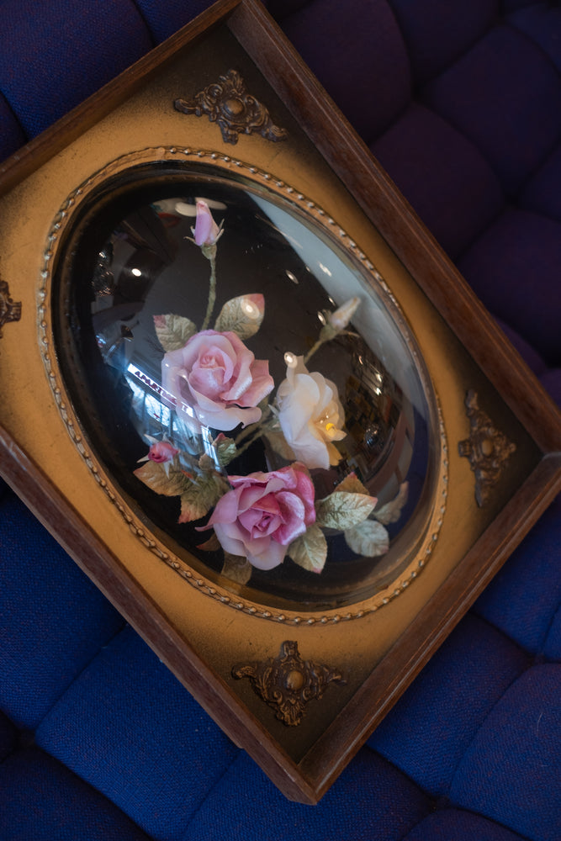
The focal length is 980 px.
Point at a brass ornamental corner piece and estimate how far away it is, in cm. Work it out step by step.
Position in the image: (484, 449)
Opposite edges: (472, 389), (485, 504)
Apparent span = sqrt((485 - 472)^2 + (504 - 389)^2) = 116 px
Actual span: about 6.0 cm
Depth = focal length * actual span / apparent span = 980 * 6.0 / 116 = 50.7 cm
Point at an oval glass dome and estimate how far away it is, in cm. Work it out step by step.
Position in the image: (247, 386)
Opposite edges: (113, 177), (382, 588)
Apparent span = sqrt((382 - 113)^2 + (588 - 177)^2) = 491 px
Actual span: about 21.8 cm
Depth = focal length * actual span / apparent span = 980 * 21.8 / 491 = 43.5 cm
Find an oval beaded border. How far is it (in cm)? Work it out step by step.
Position in the image: (97, 469)
Opposite edges: (104, 166), (357, 617)
Apparent span = sqrt((357 - 104)^2 + (617 - 166)^2) = 517 px
Actual span: about 23.0 cm
Depth = focal length * actual span / apparent span = 980 * 23.0 / 517 = 43.6 cm
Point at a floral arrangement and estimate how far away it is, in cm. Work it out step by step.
Position in the image: (249, 409)
Opposite edges: (198, 201), (313, 571)
Apparent span = sqrt((313 - 198)^2 + (571 - 201)^2) = 387 px
Actual span: about 16.9 cm
Depth = focal length * actual span / apparent span = 980 * 16.9 / 387 = 42.8 cm
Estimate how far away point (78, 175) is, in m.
0.42
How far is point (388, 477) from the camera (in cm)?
46.2
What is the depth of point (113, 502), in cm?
40.6
